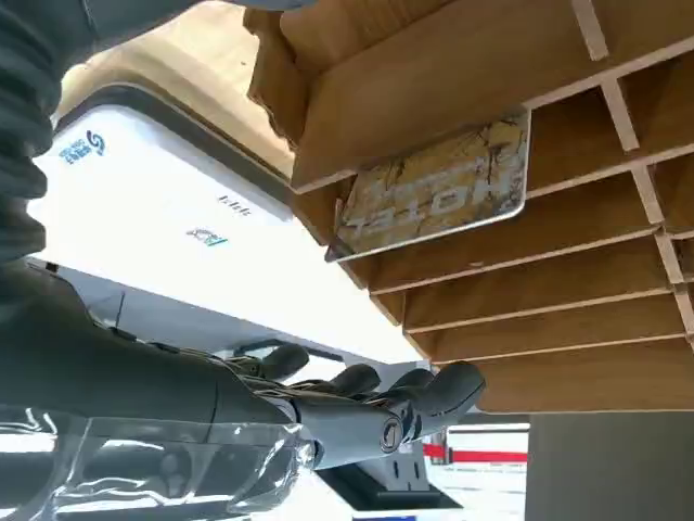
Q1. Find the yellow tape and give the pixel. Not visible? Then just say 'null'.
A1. null

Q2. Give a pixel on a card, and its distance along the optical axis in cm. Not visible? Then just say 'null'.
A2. (434,188), 11.7 cm

